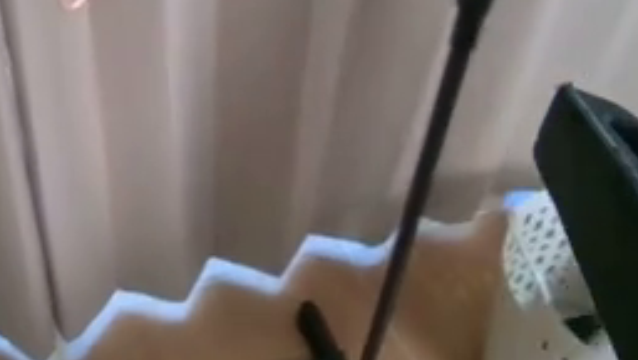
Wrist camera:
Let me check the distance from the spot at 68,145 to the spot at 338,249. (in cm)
67.8 cm.
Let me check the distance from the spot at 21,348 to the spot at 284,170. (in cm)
52.8 cm.
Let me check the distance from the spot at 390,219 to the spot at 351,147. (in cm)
18.9 cm.
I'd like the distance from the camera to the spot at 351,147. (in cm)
140.4 cm.
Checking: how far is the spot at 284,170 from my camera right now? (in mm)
1303 mm.
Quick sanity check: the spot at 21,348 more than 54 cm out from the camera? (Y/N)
Y.
